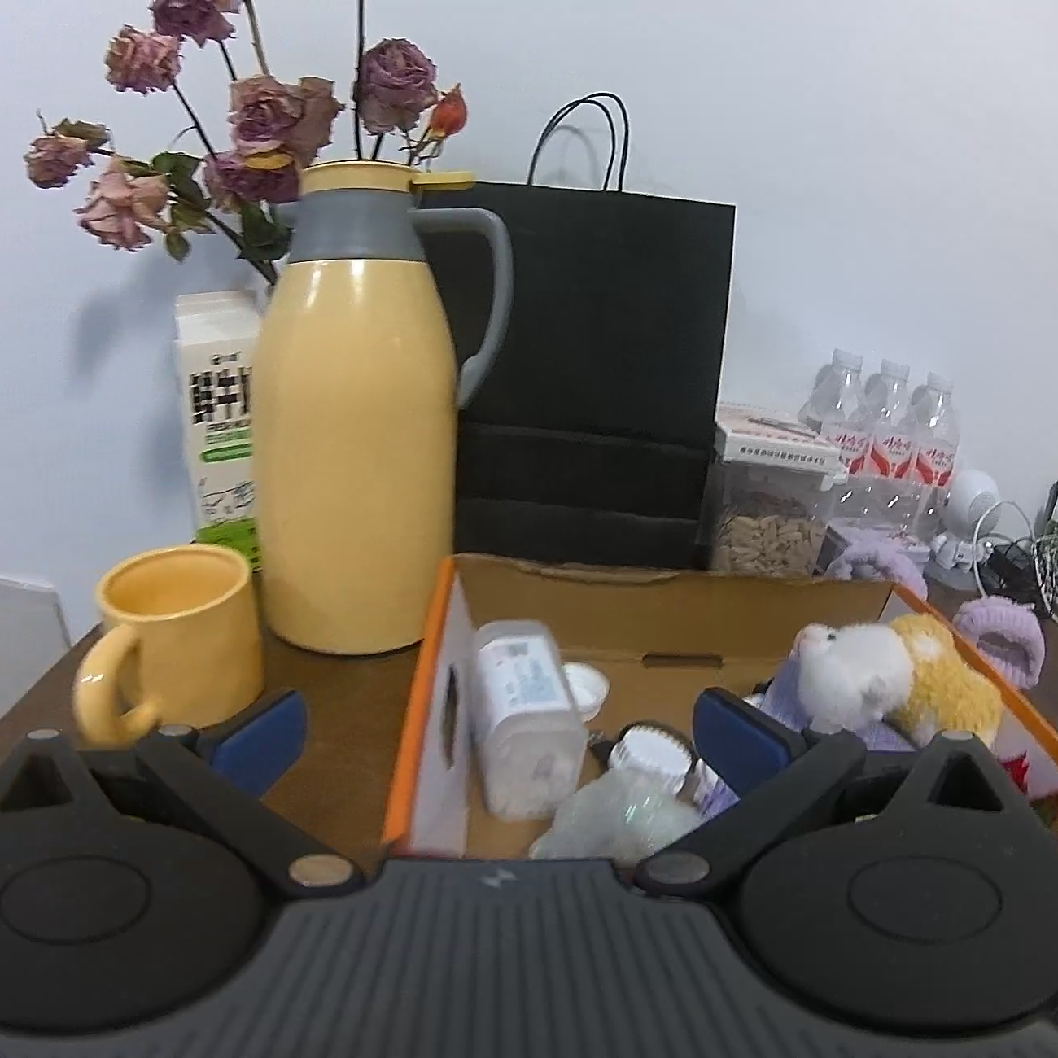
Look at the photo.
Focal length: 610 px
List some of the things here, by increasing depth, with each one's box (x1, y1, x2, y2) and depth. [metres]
- plush toy: [794, 614, 1002, 747]; 0.270 m
- yellow mug: [73, 544, 264, 746]; 0.287 m
- dried pink rose: [230, 74, 305, 155]; 0.300 m
- dried pink rose: [75, 157, 168, 251]; 0.315 m
- dried pink rose: [356, 38, 438, 134]; 0.316 m
- dried pink rose: [284, 77, 344, 168]; 0.332 m
- dried pink rose: [24, 133, 90, 189]; 0.335 m
- yellow thermos jug: [252, 161, 513, 655]; 0.337 m
- dried pink rose: [203, 151, 299, 212]; 0.340 m
- milk carton: [176, 291, 260, 566]; 0.417 m
- clear water bottle: [908, 373, 960, 487]; 0.525 m
- clear water bottle: [855, 360, 916, 479]; 0.526 m
- clear water bottle: [798, 349, 870, 468]; 0.537 m

